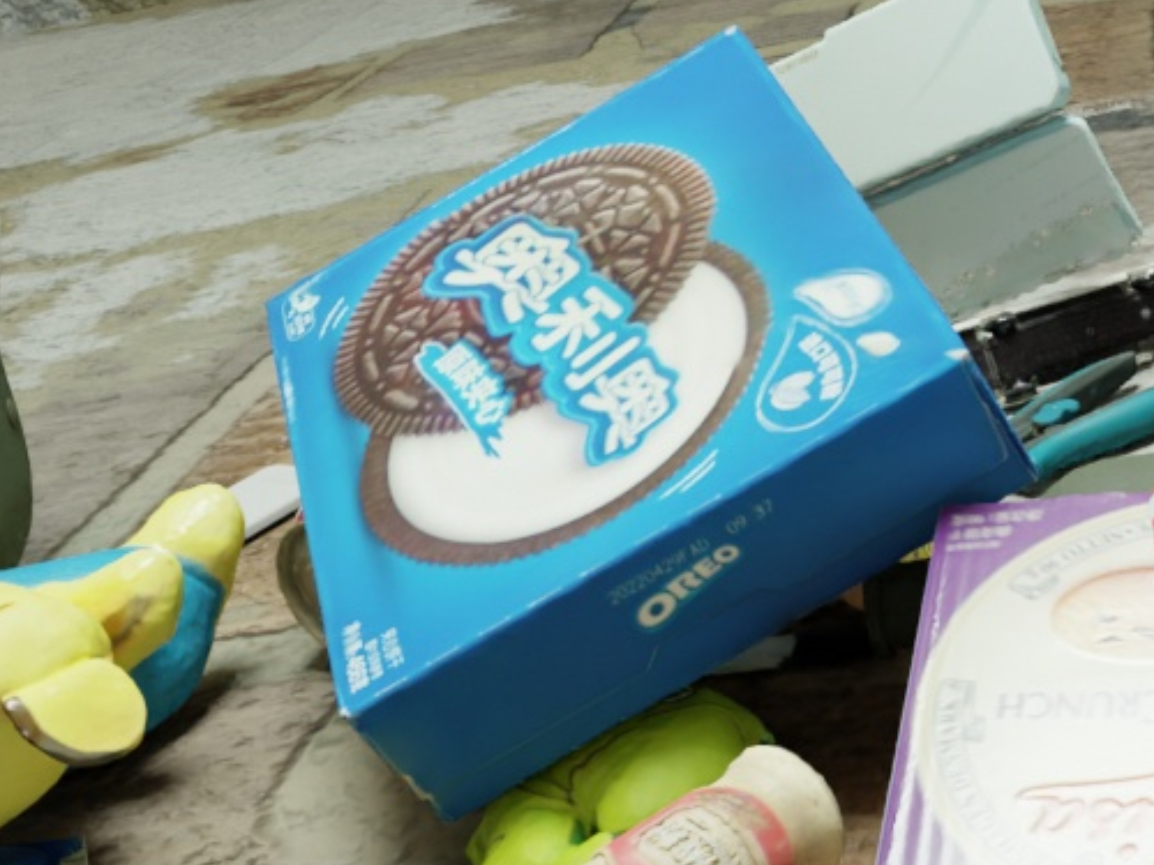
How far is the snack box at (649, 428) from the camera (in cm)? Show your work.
Edge pixels: (327, 664), (940, 302)
Physical size: about 22.2 cm
Size in pixels = sqrt((940 - 327)^2 + (664 - 302)^2) = 712 px
Focal length: about 2120 px
Depth = focal length * physical size / size in pixels = 2120 * 22.2 / 712 = 66.1 cm
